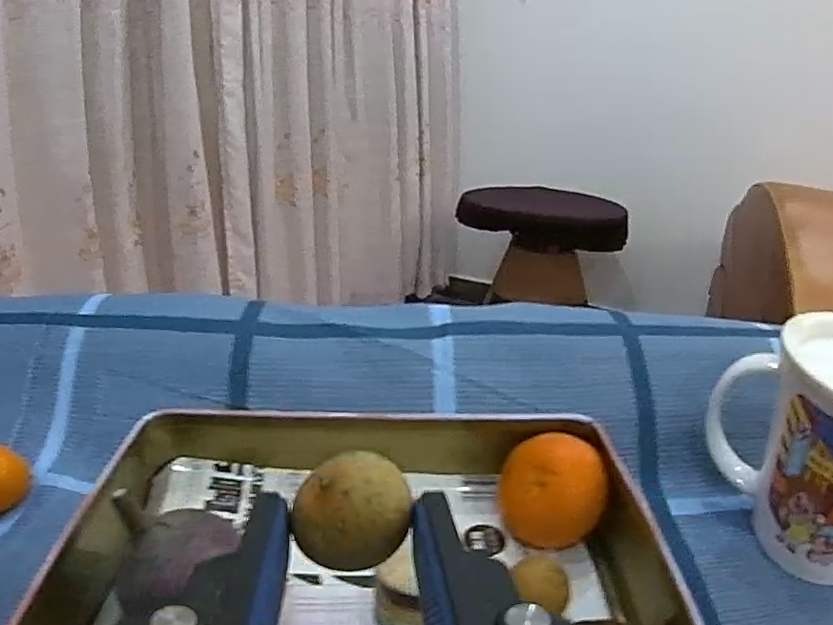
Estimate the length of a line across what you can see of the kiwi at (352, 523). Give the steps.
Actual size ~ 2.6 cm
Edge pixels: (352, 451), (352, 571)
Size in the image = 571 - 451 = 120 px
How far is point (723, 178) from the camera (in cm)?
186.9
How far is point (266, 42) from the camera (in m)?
1.437
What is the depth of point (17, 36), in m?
0.943
